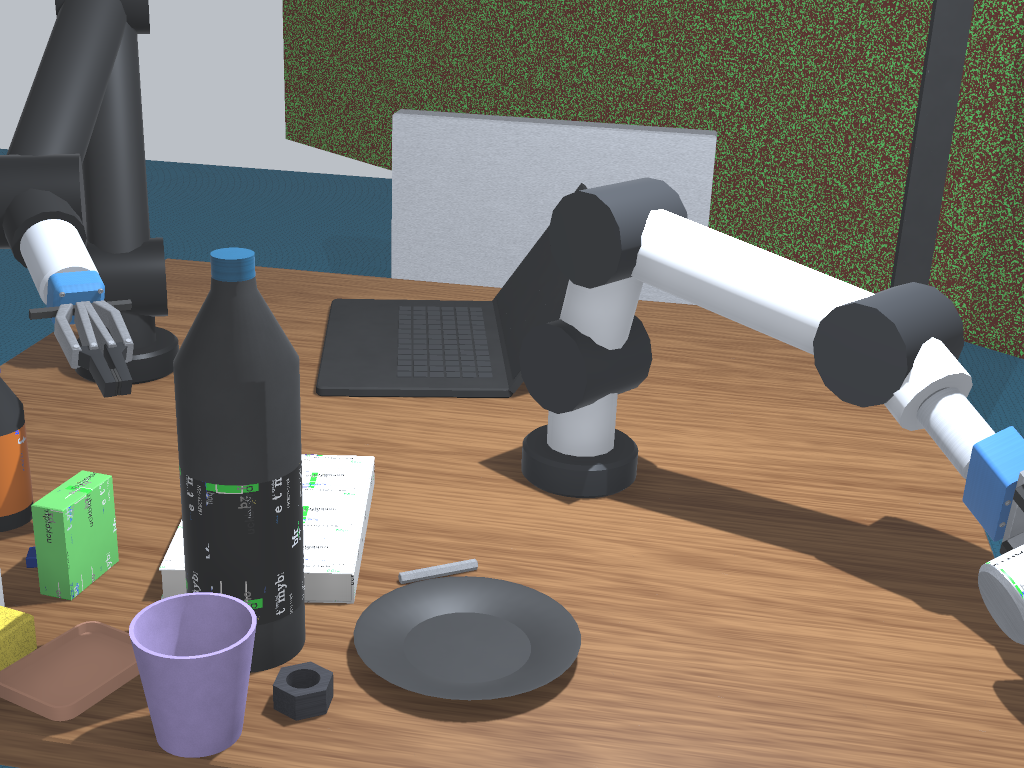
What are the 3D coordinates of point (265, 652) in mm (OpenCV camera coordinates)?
(-183, 200, 972)

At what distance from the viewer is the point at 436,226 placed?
290.3 cm

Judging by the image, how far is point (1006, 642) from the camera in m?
1.05

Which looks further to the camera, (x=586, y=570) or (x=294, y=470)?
(x=586, y=570)

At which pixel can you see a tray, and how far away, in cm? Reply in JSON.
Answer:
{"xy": [71, 671], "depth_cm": 96.1}

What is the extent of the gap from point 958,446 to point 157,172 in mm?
4958

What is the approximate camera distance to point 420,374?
1.53 m

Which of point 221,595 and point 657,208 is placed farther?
point 657,208

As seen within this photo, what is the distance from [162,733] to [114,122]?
2.655 ft

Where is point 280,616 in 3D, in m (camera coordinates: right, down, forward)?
(-0.172, 0.173, 0.970)

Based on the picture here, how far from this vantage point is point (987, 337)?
380.5 centimetres

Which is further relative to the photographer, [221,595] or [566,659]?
[566,659]

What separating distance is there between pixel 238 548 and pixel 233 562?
0.040ft

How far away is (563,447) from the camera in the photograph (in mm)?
1277

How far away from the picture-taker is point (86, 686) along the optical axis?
944 millimetres

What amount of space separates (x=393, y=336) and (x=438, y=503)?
44.7cm

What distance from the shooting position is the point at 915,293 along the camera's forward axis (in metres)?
1.10

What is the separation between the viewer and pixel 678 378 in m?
1.58
